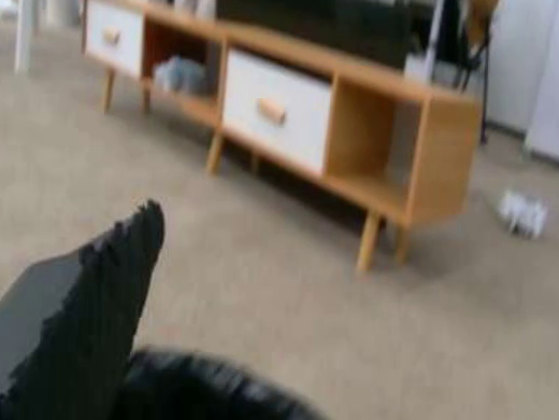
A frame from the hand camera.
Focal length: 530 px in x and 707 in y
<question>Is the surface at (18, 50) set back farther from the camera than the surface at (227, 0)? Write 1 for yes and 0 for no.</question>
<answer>1</answer>
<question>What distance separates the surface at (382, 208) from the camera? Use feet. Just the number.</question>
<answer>4.3</answer>
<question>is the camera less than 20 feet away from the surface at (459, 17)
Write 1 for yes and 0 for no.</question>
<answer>1</answer>
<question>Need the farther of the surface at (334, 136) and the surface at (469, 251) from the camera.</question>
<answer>surface at (469, 251)</answer>
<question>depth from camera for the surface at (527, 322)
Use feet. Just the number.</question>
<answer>4.3</answer>
